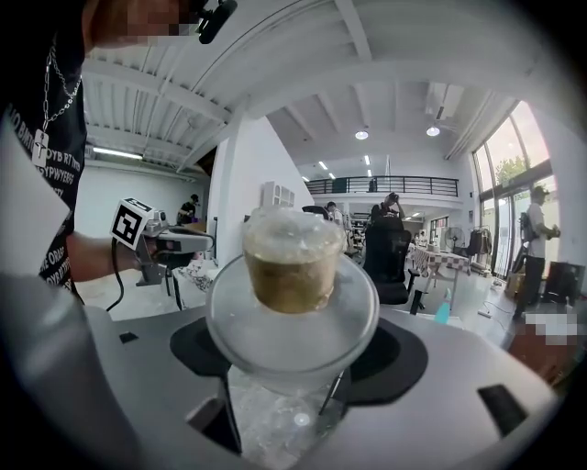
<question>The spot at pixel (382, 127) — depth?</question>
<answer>178.6 inches.</answer>
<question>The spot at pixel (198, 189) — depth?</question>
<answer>166.3 inches.</answer>
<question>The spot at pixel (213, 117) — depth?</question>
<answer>57.8 inches.</answer>
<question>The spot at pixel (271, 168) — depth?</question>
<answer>125.2 inches.</answer>
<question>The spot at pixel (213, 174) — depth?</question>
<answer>83.2 inches.</answer>
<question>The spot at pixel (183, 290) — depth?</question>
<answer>47.3 inches.</answer>
